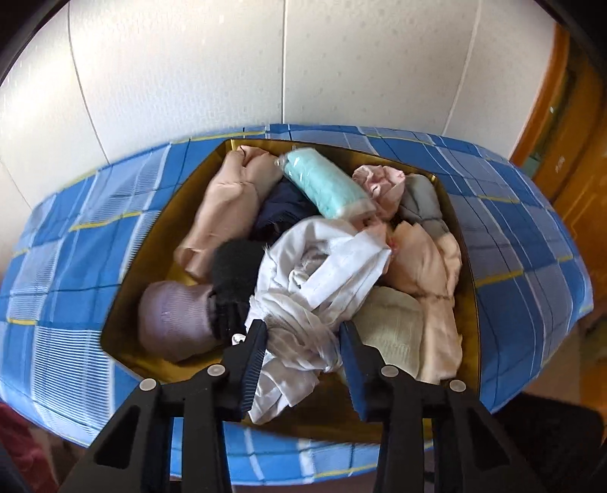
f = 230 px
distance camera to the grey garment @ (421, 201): 23 centimeters.
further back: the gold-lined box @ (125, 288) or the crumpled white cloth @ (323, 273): The gold-lined box.
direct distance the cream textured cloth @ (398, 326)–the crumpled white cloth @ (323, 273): 6 centimeters.
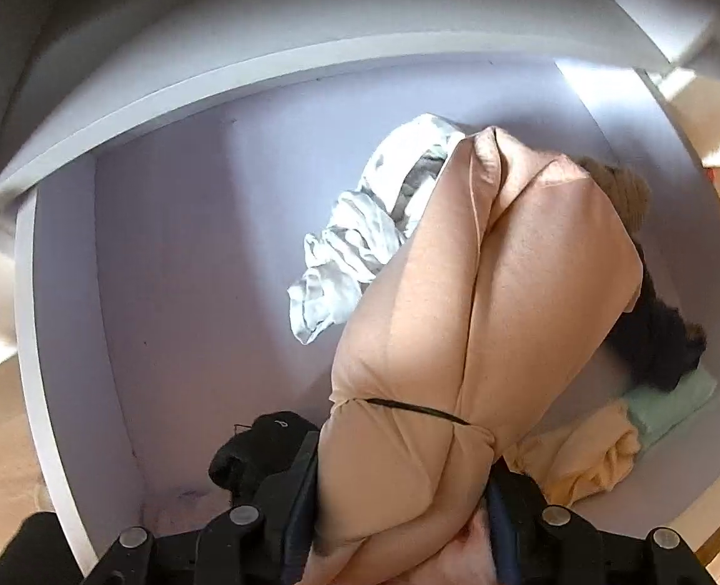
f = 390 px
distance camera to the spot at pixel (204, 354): 18 centimeters.
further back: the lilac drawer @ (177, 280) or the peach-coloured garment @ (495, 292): The lilac drawer.
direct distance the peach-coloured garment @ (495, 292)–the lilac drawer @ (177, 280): 17 centimeters.
